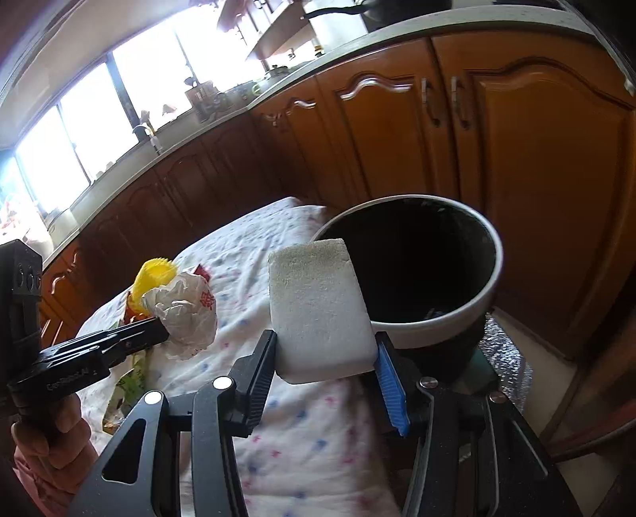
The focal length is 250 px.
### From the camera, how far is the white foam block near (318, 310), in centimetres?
Estimated at 12.1cm.

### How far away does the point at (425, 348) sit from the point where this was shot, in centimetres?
Estimated at 16.9cm.

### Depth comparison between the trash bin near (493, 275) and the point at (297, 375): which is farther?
I'd go with the trash bin near (493, 275).

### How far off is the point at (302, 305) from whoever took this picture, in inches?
About 4.9in from the camera.

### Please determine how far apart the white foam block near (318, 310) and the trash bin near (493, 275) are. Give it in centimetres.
I'd say 14.5cm.

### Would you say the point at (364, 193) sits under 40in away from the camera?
yes

